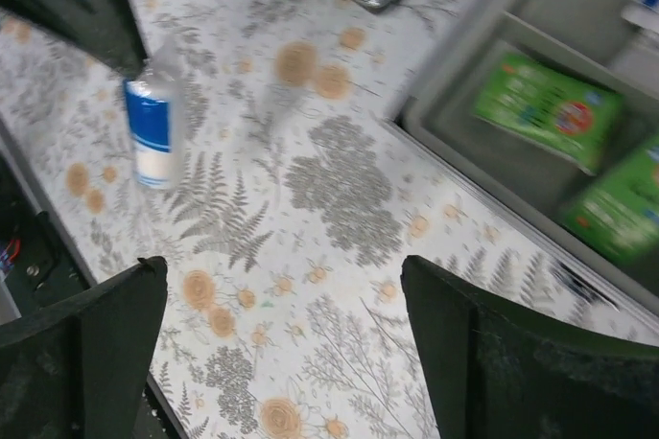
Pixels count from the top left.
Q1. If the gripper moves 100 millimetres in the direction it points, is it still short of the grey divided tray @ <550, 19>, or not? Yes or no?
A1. yes

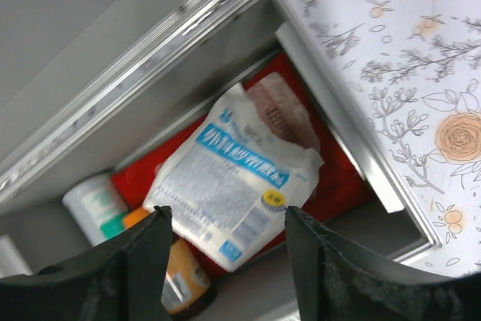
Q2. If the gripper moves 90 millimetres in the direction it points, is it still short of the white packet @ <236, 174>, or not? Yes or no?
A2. no

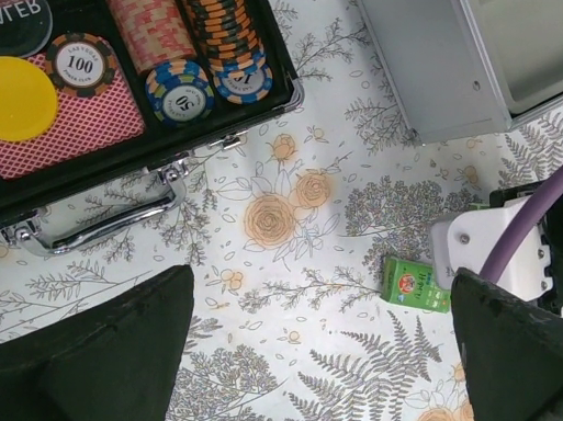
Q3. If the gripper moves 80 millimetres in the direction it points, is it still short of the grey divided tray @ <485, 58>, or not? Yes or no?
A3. yes

